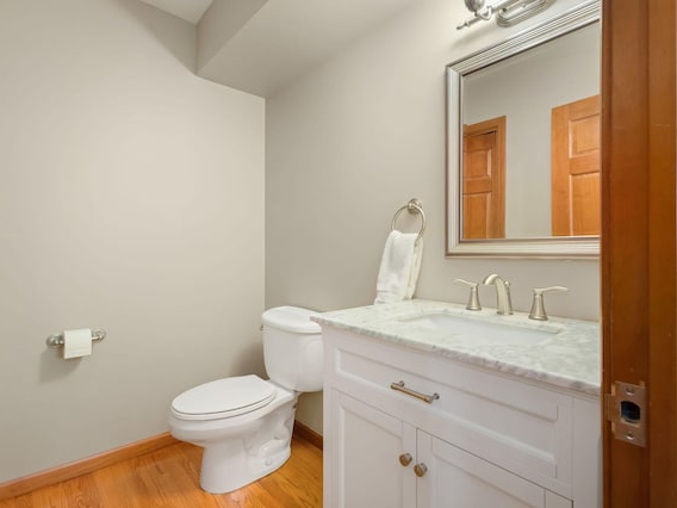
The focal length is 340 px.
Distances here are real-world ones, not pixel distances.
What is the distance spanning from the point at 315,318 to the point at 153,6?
197cm

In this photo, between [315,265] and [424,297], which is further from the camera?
[315,265]

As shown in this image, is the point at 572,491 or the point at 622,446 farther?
the point at 572,491

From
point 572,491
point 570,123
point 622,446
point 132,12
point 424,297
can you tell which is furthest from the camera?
point 132,12

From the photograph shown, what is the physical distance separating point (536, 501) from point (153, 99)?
227 cm

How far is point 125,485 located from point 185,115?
76.6 inches

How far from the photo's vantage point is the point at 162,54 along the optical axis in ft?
6.18

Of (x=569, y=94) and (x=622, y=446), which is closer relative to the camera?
(x=622, y=446)

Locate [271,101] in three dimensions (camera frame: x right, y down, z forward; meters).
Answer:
(-0.45, -1.01, 2.25)

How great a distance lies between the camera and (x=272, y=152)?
2.24m

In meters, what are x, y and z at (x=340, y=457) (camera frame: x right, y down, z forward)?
(0.00, 0.65, 1.09)

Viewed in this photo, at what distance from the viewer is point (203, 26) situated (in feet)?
6.32

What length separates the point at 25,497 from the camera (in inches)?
58.7

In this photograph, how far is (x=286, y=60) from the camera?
6.01 ft

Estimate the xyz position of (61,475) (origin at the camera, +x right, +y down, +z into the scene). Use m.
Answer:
(-1.32, 1.06, 1.59)

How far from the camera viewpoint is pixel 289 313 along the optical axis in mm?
1840

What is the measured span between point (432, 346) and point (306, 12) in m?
1.46

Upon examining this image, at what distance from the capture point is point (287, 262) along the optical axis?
2.12m

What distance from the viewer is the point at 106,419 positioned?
67.9 inches

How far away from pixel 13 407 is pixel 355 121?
206cm

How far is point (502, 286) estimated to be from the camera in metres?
1.14

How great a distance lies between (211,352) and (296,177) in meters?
1.19

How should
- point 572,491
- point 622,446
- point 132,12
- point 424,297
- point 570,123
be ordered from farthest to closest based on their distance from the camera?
point 132,12, point 424,297, point 570,123, point 572,491, point 622,446
